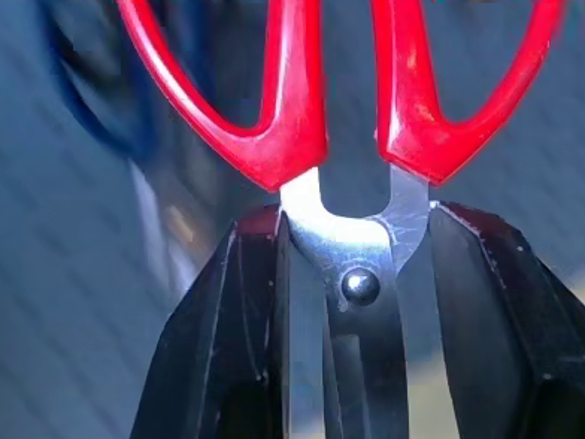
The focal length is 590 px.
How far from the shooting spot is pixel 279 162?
0.101m

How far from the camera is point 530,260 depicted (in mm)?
82

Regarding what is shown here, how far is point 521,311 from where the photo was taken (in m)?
0.074

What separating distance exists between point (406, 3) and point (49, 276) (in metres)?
0.205

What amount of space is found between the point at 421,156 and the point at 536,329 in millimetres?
38

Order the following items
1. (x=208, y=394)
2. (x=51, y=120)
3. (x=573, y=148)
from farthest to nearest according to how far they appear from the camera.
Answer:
(x=573, y=148)
(x=51, y=120)
(x=208, y=394)

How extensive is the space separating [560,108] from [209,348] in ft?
0.905

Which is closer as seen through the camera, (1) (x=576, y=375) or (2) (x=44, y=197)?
(1) (x=576, y=375)

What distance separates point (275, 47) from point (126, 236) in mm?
172

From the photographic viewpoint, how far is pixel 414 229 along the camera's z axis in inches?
4.11

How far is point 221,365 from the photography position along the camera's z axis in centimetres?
6.8

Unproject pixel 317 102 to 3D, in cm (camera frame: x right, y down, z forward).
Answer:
(0.4, -2.0, 9.9)

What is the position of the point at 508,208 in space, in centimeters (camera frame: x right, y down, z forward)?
(11.5, -0.6, 31.3)

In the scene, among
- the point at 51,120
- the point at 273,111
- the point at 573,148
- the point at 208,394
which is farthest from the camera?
the point at 573,148

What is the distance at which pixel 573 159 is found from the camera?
0.312m

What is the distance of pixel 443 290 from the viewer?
0.103 metres

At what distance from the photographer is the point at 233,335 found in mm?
72

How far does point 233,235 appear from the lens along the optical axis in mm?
93

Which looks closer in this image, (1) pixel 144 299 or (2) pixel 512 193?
(1) pixel 144 299

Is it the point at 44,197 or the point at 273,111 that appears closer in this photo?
the point at 273,111

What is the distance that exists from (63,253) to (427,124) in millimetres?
192

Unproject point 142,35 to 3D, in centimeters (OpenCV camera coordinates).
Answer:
(-2.6, -3.2, 10.1)

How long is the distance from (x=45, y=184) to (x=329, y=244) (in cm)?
16.6
